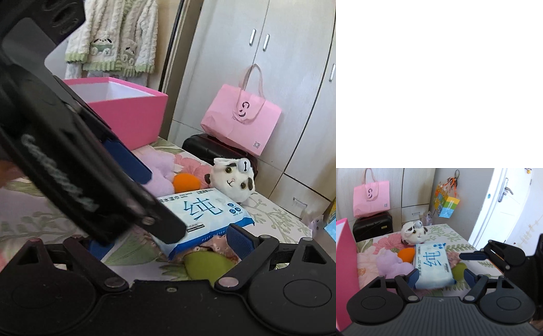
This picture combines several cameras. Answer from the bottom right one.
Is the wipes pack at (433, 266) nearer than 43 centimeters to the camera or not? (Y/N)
Y

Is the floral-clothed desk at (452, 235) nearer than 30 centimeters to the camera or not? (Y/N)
N

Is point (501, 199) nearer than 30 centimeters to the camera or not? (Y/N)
N

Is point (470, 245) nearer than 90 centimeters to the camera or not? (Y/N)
Y

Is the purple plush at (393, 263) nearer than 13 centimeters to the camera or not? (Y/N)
N

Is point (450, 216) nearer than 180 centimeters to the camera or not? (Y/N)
Y

